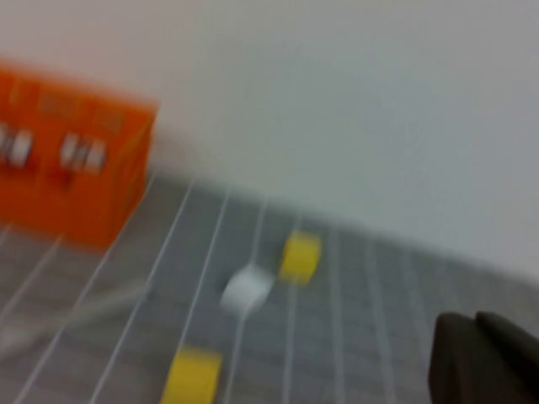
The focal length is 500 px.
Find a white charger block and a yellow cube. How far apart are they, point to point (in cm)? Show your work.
White charger block: pixel (249, 286), depth ≈ 47.8 cm
Yellow cube: pixel (194, 374), depth ≈ 37.1 cm
Gap across the image ≈ 6.0 cm
Depth gap = 47.8 − 37.1 = 10.7 cm
Straight-line distance = √(gap across the image² + depth gap²) = √(6.0² + 10.7²) = 12.3 cm
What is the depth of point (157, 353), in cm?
41.9
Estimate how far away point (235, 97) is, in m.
0.594
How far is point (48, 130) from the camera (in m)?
0.532
